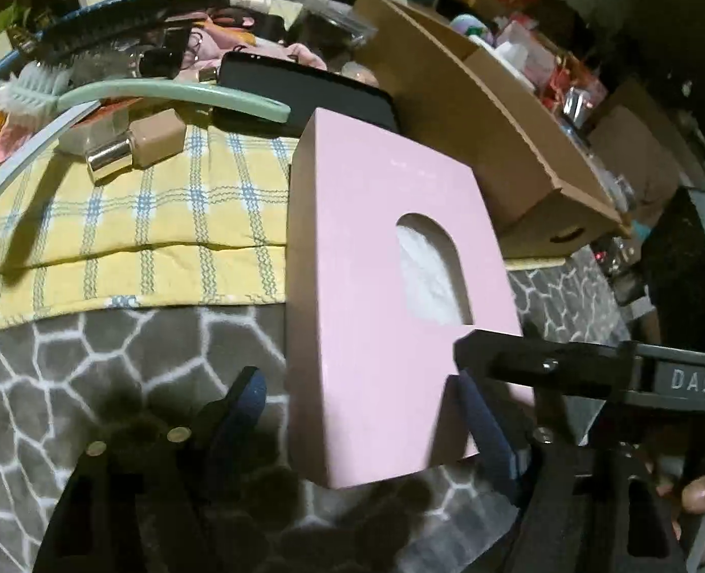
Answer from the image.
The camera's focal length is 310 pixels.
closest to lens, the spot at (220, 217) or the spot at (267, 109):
the spot at (220, 217)
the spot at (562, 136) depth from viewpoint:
30.3 centimeters
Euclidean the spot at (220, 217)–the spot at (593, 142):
191.3 centimeters
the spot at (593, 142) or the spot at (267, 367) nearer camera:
the spot at (267, 367)
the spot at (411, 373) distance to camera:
11.0 centimeters
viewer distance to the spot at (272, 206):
15.9 centimeters
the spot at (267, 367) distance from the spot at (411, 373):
5.9 centimeters
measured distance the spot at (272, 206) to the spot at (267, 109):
6.7 centimeters
